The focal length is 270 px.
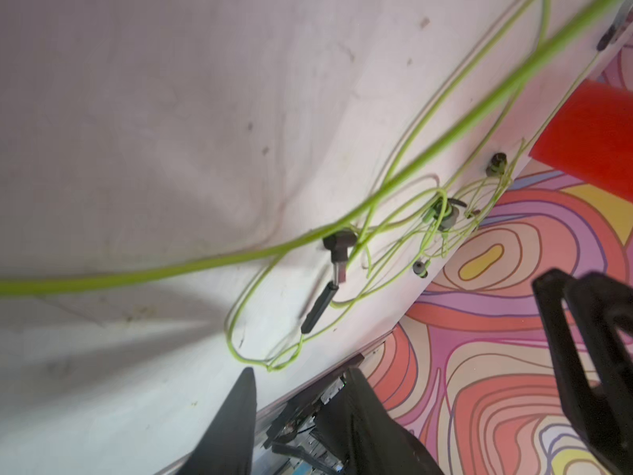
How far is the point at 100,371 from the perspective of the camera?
6.7 cm

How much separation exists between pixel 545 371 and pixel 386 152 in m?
0.574

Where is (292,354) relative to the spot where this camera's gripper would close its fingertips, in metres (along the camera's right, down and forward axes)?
(-0.010, 0.023, 0.080)

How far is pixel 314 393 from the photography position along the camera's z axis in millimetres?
287

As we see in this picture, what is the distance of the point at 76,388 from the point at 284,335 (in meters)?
0.095

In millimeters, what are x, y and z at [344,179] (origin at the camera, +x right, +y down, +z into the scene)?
(10, -20, 95)

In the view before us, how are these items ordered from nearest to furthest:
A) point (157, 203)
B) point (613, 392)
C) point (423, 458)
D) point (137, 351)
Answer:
point (157, 203), point (137, 351), point (613, 392), point (423, 458)

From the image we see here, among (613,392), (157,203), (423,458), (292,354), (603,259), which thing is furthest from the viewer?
(603,259)

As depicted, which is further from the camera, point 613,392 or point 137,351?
point 613,392

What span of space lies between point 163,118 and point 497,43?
0.460 ft

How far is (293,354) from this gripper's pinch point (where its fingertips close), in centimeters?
8.1

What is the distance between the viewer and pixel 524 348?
49.6cm

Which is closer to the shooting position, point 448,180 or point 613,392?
point 613,392

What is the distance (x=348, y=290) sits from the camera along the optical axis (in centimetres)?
17.9

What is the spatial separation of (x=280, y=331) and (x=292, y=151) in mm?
99

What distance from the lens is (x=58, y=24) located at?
0.030 m

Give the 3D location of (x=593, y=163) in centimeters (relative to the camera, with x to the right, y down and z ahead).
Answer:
(35.3, -8.9, 36.1)

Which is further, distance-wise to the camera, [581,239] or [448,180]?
[581,239]

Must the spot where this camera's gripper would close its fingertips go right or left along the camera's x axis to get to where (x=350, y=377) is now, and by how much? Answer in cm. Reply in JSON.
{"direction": "right", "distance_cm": 1.7}

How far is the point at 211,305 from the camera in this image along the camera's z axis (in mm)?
85

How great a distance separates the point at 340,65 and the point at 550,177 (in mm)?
616

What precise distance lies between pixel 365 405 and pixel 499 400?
58.2 cm

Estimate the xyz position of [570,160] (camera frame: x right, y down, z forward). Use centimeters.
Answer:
(34.2, -9.8, 37.9)

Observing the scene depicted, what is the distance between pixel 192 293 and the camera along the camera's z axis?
0.075m

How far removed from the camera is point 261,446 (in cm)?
28.5

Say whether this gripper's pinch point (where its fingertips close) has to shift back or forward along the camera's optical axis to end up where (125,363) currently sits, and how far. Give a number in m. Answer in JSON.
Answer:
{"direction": "back", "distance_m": 0.024}

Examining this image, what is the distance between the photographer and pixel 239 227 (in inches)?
2.86
